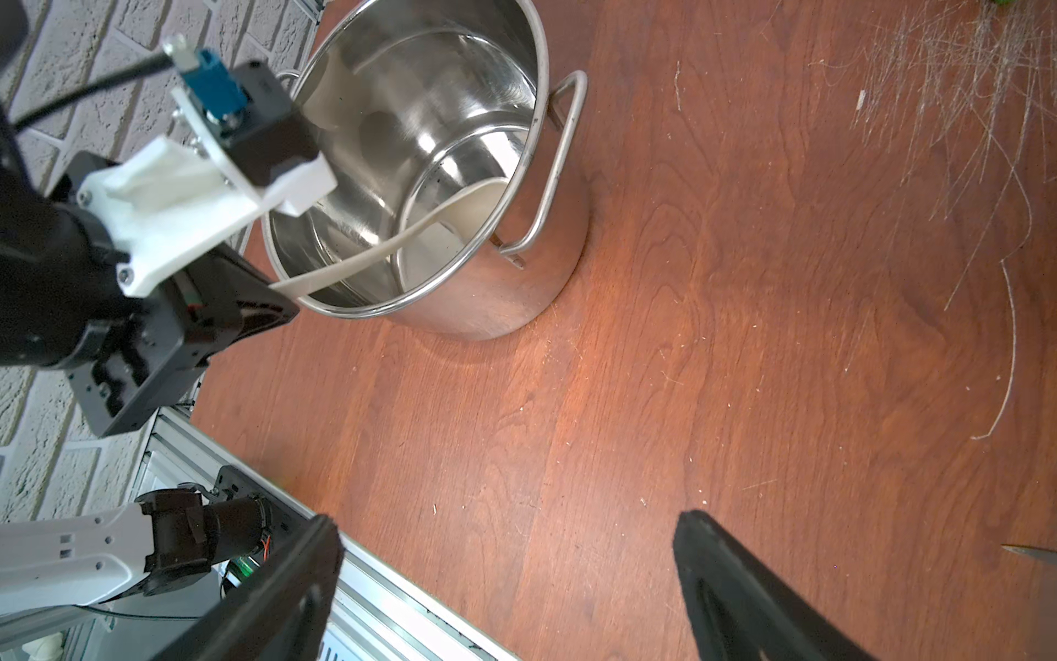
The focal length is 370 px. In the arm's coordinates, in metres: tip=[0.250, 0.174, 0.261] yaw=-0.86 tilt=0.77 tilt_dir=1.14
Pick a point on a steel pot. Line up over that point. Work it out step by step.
Steel pot: at (420, 99)
Where the gripper would land: (624, 451)
Gap right in the picture: about -0.181 m
Gap up in the picture: about 0.333 m
Picture right, in the arm's axes = (cos(yaw), sin(yaw)) = (cos(-0.86), sin(-0.86)) = (0.652, -0.758)
Picture up, in the arm's axes = (-sin(yaw), cos(yaw)) = (0.758, 0.652)
Move = gap right * picture right + gap up * picture up = -0.181 * (0.652, -0.758) + 0.333 * (0.758, 0.652) = (0.134, 0.354) m
Target = tip + move = (0.250, 0.174) + (0.134, 0.354) = (0.384, 0.528) m
Length of the move = sqrt(0.134^2 + 0.354^2) = 0.379 m
Lined up to begin with (within 0.02 m)? 0.379 >= 0.02, so no
